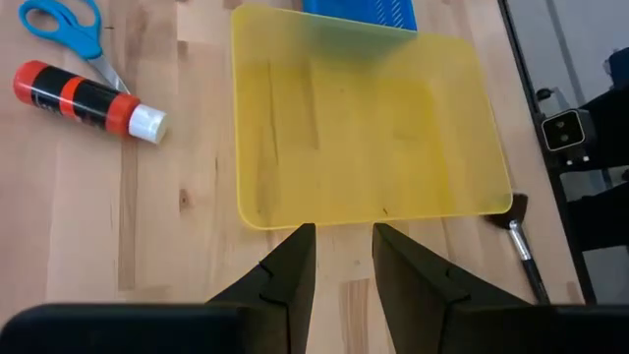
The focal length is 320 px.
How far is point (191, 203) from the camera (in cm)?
27.0
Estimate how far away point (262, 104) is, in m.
0.31
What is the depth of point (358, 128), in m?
0.34
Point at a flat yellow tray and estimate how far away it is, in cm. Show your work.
Pixel: (364, 128)
Endpoints: (234, 118), (489, 102)
Apparent size = √((489 − 234)² + (118 − 102)²) = 256 px
Physical size ≈ 25.6 cm
Distance = focal length × physical size / apparent size = 320 × 25.6 / 256 = 32.0 cm
